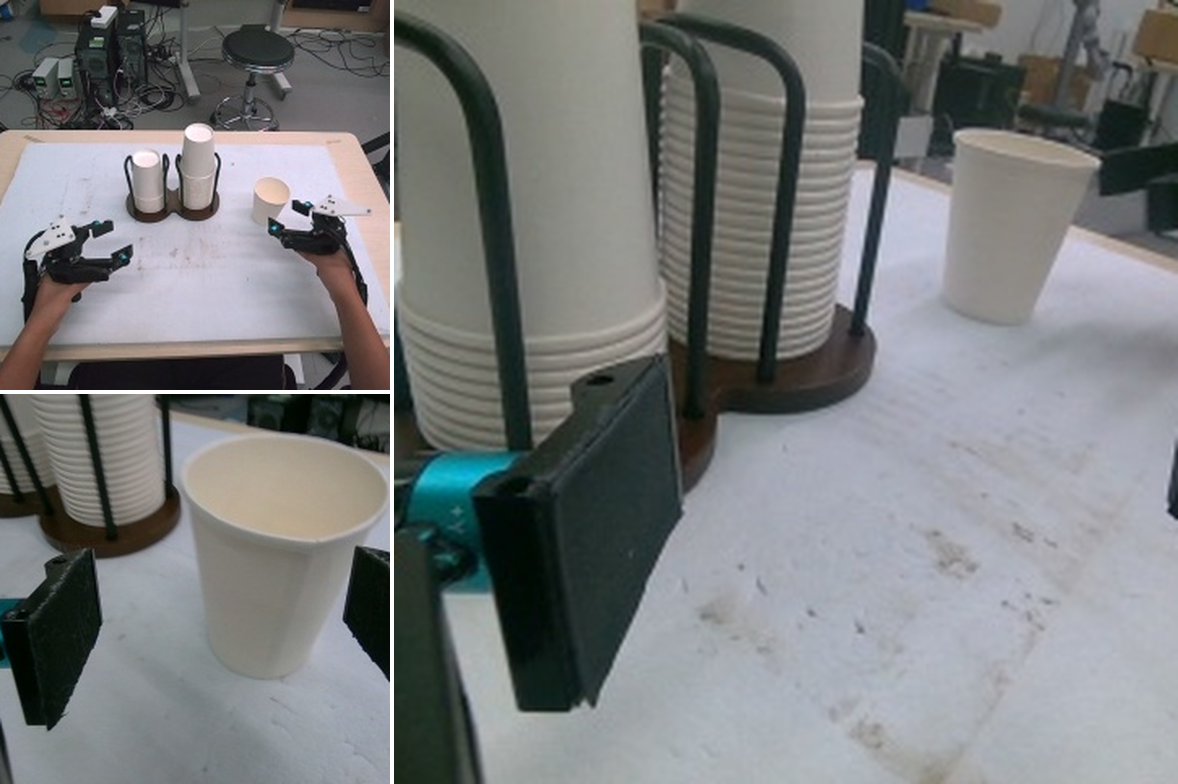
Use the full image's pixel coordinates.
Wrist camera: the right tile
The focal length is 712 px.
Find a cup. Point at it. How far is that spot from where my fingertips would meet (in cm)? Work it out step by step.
Where the fingertips would meet: pixel (925, 438), depth ≈ 11.4 cm
Cup: pixel (1013, 223), depth ≈ 36.0 cm
Ahead = object depth − fingertip depth = 36.0 − 11.4 = 24.6 cm
Right of the fingertips ≈ 6.6 cm
Down from the fingertips ≈ -9.3 cm
Total distance = √(ahead² + right² + down²) = √(24.6² + 6.6² + (-9.3)²) = 27.1 cm
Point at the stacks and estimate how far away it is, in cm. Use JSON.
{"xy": [542, 214], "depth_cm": 17.6}
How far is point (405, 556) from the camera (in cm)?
6.4
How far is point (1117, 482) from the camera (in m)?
0.28
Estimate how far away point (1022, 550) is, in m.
0.23
